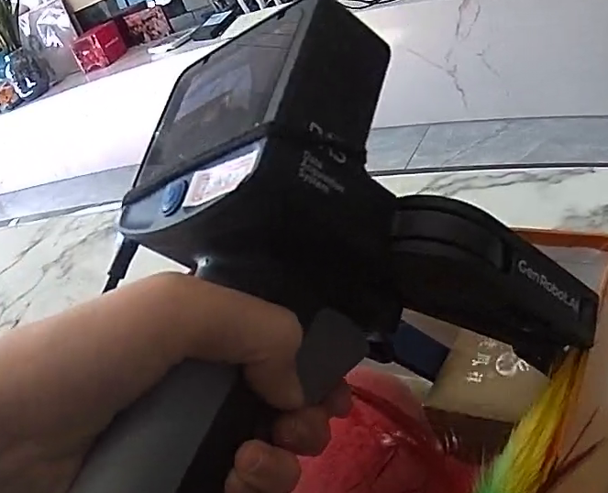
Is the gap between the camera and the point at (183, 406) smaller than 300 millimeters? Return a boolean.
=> true
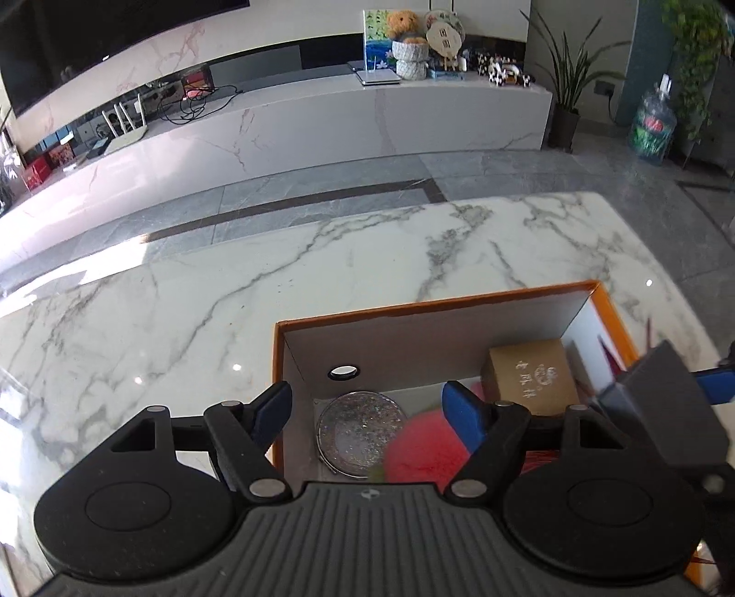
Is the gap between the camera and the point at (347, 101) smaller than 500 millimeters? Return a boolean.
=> false
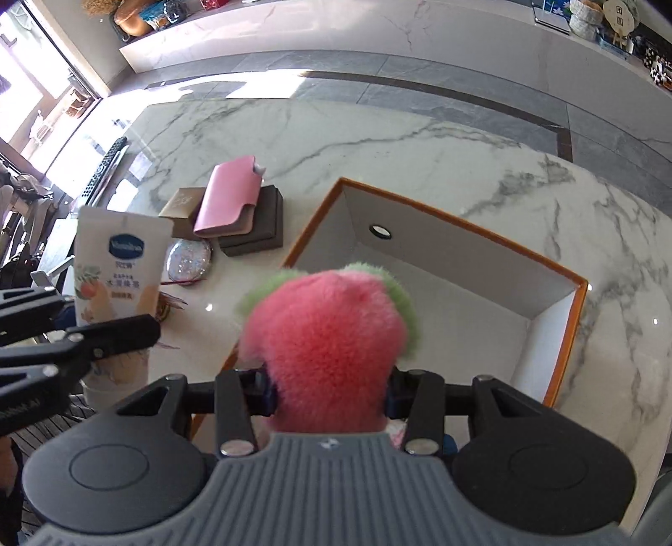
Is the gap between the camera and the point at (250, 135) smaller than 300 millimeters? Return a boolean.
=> false
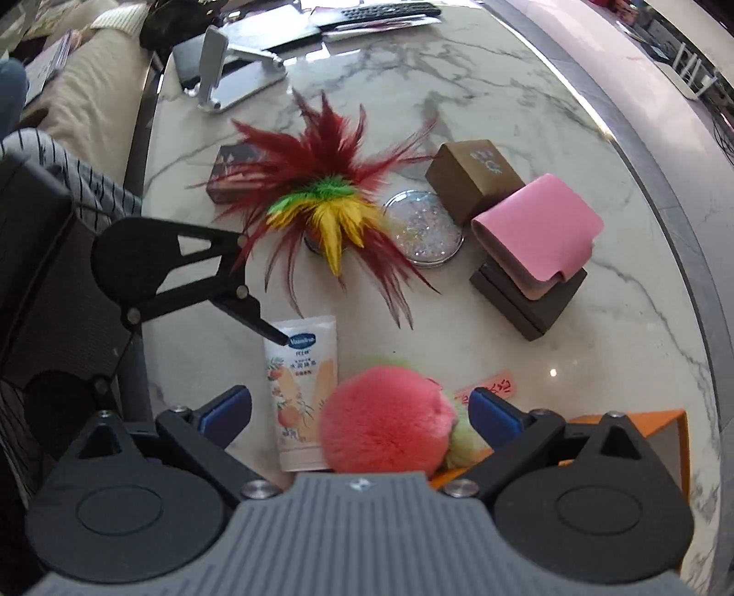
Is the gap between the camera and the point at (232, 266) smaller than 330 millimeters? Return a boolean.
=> true
